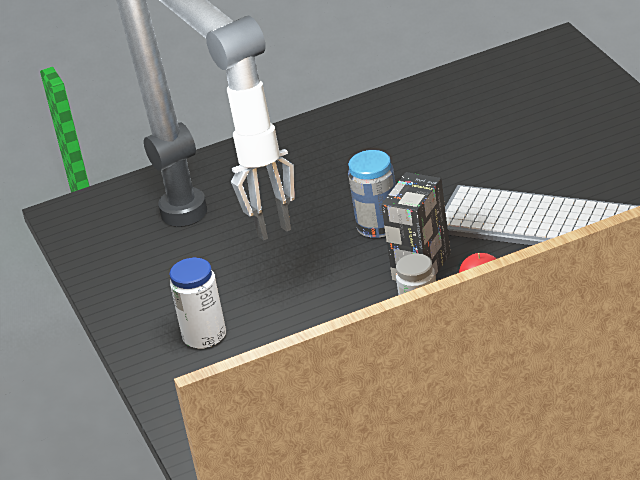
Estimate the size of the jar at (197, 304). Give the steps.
Actual span ≈ 14.9 cm
Opposite edges: (187, 258), (206, 347)
Apparent span = √((206 - 187)² + (347 - 258)²) = 91 px
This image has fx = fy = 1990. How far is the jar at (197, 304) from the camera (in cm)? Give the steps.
Distance = focal length × actual span / apparent span = 1990 × 14.9 / 91 = 325.8 cm
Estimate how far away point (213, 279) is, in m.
3.178
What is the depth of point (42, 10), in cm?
610.3
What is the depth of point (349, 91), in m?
5.475
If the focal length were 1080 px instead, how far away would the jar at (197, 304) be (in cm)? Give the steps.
Distance = focal length × actual span / apparent span = 1080 × 14.9 / 91 = 176.8 cm
